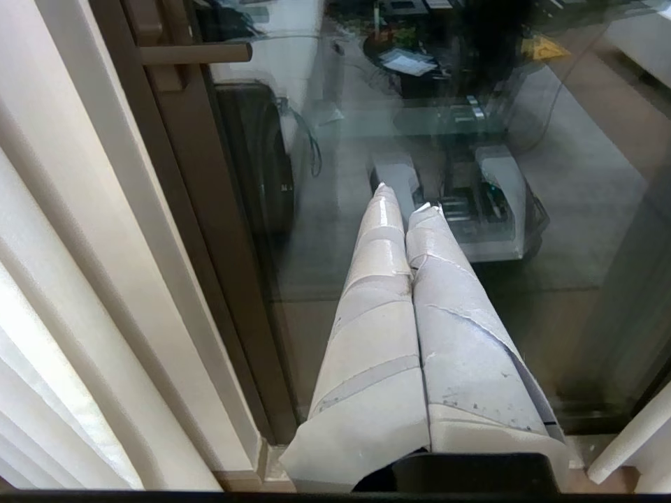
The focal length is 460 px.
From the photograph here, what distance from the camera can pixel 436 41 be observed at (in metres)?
0.507

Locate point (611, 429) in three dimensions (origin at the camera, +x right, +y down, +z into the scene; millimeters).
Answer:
(697, 450, 1082)

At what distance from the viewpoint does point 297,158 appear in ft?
1.968

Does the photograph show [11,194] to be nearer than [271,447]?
Yes

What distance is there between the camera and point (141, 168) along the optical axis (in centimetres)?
54.7

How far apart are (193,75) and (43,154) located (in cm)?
16.9

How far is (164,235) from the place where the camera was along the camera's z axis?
1.975 ft

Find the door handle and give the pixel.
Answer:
(196, 52)

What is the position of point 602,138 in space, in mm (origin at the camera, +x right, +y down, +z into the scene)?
(365, -154, 595)

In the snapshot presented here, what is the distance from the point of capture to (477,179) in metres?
0.639

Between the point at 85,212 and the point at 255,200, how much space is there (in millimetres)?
206

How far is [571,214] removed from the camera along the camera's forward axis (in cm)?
69.0

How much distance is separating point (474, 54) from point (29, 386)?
2.079ft

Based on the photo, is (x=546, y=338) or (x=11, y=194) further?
(x=546, y=338)

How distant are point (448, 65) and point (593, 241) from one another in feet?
1.325

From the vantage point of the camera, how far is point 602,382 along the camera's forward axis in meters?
0.991

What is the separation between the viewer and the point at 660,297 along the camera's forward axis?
777mm

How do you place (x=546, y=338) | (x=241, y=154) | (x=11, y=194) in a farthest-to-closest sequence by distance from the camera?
(x=546, y=338), (x=241, y=154), (x=11, y=194)
